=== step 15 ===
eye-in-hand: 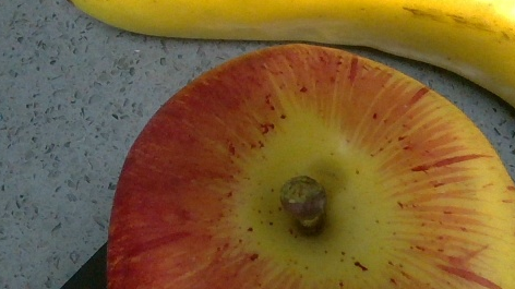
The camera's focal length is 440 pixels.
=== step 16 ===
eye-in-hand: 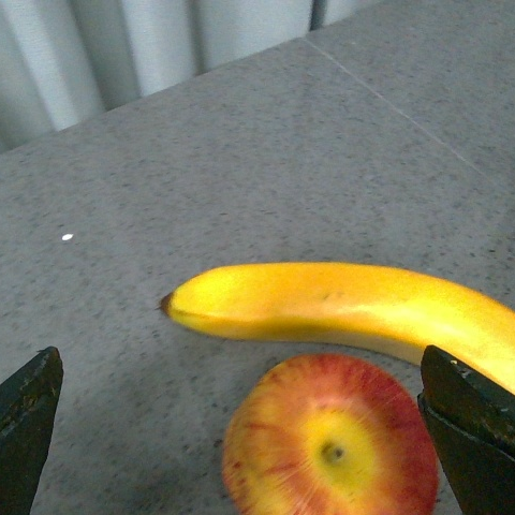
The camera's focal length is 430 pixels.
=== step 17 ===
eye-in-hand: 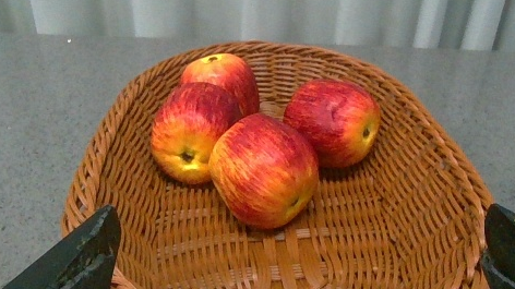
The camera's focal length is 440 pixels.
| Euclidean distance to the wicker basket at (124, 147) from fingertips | 23.1 centimetres. |
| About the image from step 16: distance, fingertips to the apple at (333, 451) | 5.5 centimetres. |
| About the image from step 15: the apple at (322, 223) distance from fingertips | 3.6 centimetres. |
